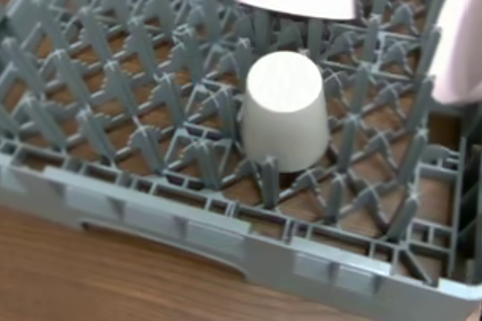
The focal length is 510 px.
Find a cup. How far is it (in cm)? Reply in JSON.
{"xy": [287, 134], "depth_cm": 39.5}
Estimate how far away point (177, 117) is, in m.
0.477
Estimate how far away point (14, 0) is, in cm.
53.0
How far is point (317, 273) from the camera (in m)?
0.352
